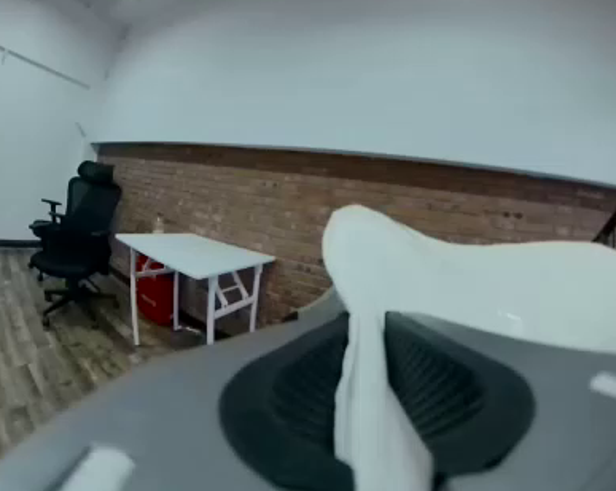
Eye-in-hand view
Q1. What's the range from the camera to pixel (360, 3)?
A1. 982 millimetres

Q2. If I'm looking through this camera, how far away is pixel (239, 75)?
A2. 1394 millimetres

Q3. Which object lies further away from the lens, pixel (226, 156) or pixel (535, 110)?
A3. Pixel (226, 156)

Q4. I want the one farther from the camera, pixel (499, 92) or pixel (263, 197).
A4. Pixel (263, 197)

Q5. camera to pixel (569, 213) distance pls
A5. 830 millimetres

Q6. what's the real distance pixel (263, 197) to pixel (226, 156)
A6. 475 millimetres

Q7. need distance pixel (535, 110) to pixel (569, 213)
A7. 618 millimetres

